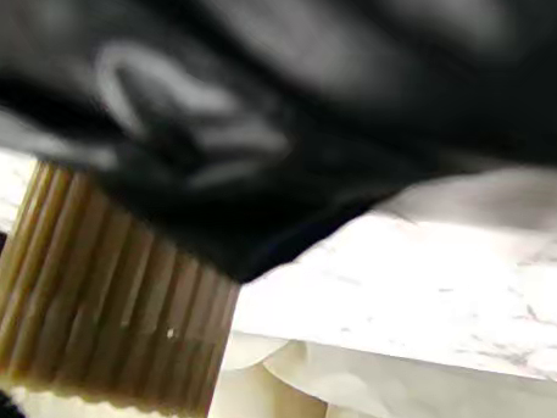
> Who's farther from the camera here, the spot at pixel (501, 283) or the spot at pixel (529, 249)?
spot at pixel (501, 283)
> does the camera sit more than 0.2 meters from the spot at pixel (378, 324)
yes
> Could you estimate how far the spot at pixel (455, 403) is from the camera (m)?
0.623
